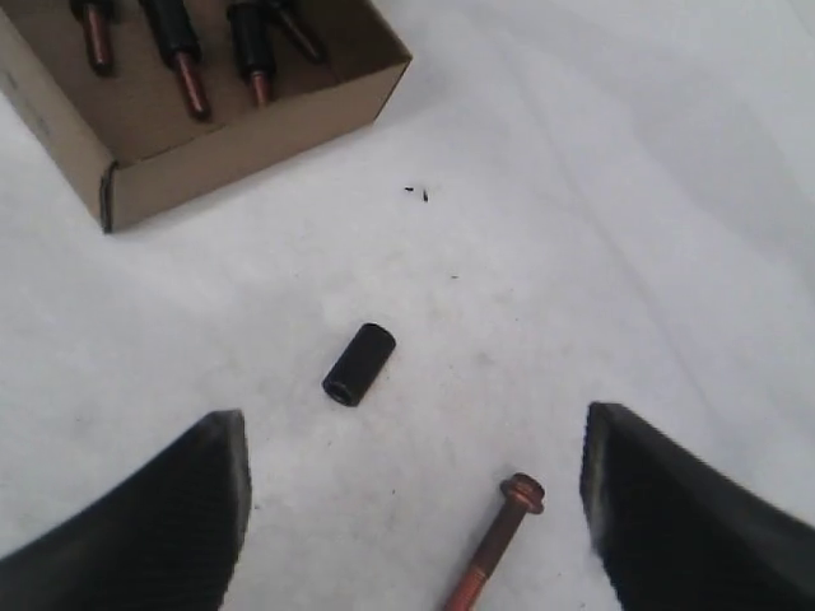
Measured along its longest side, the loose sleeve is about 0.036 metres.
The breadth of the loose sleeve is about 0.017 metres.
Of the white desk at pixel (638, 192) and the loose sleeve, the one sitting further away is the white desk.
